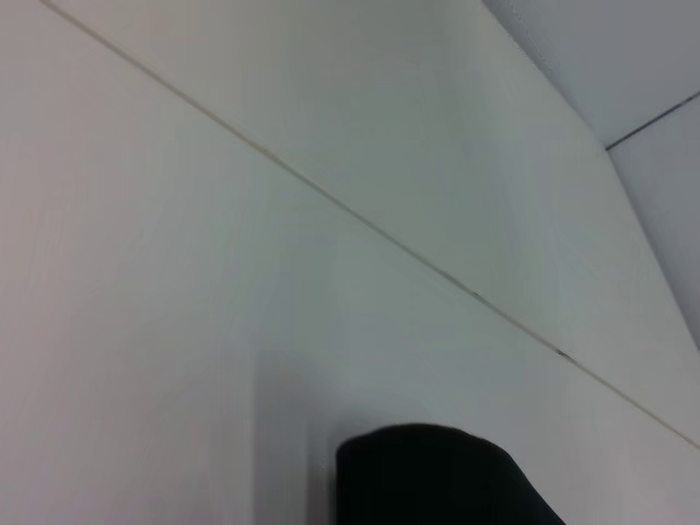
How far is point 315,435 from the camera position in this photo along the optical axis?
0.819 ft

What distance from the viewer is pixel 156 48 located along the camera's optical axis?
0.294 m

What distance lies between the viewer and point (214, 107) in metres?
0.306

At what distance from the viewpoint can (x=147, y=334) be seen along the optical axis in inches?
8.42

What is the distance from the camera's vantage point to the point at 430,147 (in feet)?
1.623

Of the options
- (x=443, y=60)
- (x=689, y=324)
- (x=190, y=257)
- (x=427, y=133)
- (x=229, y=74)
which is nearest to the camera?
(x=190, y=257)

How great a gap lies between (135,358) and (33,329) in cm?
3.2

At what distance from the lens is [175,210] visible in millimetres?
252

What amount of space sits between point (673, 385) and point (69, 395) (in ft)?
2.109

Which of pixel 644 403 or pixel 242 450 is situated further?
pixel 644 403

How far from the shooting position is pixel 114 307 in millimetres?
209

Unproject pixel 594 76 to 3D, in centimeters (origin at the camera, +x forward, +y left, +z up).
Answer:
(97.9, -36.6, 27.8)

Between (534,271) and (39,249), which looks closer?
(39,249)

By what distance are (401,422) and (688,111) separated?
2.928 ft

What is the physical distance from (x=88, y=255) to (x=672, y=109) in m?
1.003

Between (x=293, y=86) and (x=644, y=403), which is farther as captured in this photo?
(x=644, y=403)

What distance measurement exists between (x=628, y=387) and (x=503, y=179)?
0.673 ft

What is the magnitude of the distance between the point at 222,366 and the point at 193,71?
14.8cm

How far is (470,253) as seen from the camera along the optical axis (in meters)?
0.452

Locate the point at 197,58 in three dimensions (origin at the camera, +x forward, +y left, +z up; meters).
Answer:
(0.315, 0.068, 0.098)

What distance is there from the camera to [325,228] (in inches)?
12.91

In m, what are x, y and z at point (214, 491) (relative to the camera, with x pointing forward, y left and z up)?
(0.204, 0.039, -0.068)

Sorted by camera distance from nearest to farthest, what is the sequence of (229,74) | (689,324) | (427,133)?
(229,74)
(427,133)
(689,324)
